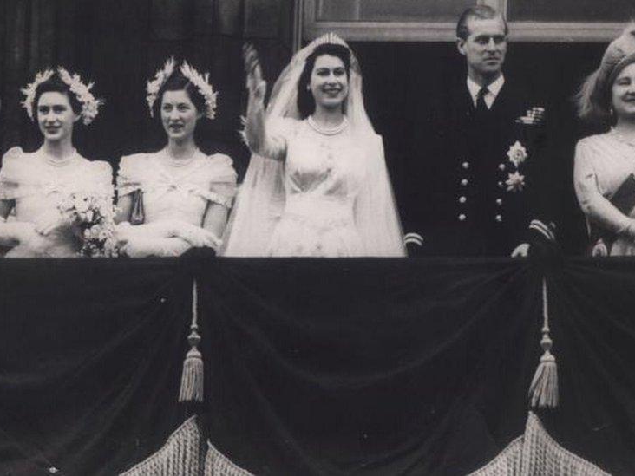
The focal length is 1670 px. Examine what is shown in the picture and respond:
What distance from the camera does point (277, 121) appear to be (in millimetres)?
9763

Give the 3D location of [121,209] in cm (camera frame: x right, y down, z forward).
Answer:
(-117, -17, 993)

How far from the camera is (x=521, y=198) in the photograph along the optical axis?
951cm

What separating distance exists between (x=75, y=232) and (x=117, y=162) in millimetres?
502

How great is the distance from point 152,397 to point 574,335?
2.24 m

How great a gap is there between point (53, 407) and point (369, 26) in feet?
9.81

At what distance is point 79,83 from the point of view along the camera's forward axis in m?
10.1

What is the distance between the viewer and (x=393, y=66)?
32.6ft

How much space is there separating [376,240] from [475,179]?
0.67 metres

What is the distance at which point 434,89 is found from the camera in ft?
32.3

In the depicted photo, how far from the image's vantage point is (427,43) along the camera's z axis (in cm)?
996

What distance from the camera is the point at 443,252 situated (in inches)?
376

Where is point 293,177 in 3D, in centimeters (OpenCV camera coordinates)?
(-14, -35, 968)

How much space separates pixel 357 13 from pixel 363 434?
2794 mm

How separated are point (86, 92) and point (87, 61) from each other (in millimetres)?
211

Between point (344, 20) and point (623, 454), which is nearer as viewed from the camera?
point (623, 454)

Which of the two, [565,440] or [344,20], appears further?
[344,20]

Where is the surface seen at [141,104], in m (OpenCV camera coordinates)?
(-1.05, -0.80, 10.01)

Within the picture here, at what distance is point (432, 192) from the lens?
9.62 metres

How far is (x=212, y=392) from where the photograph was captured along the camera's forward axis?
8.80m
